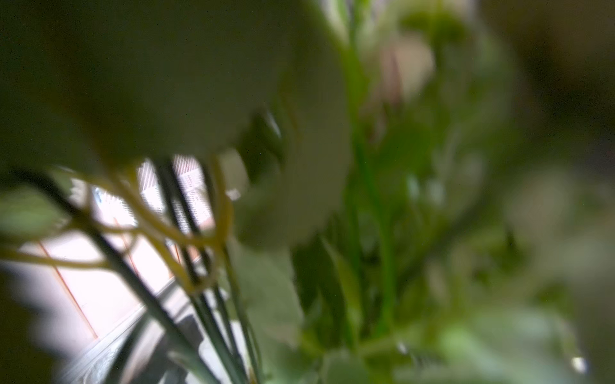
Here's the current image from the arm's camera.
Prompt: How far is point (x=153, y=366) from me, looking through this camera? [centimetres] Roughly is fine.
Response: Around 7 centimetres.

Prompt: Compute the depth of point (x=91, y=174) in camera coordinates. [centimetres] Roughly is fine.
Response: Somewhere near 6 centimetres.

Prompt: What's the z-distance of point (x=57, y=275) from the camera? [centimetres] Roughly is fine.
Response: That's 25 centimetres.

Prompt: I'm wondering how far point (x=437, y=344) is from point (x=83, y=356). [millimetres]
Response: Roughly 383 millimetres in a straight line.

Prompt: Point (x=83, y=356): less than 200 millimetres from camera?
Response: No

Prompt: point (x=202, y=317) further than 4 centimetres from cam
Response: Yes

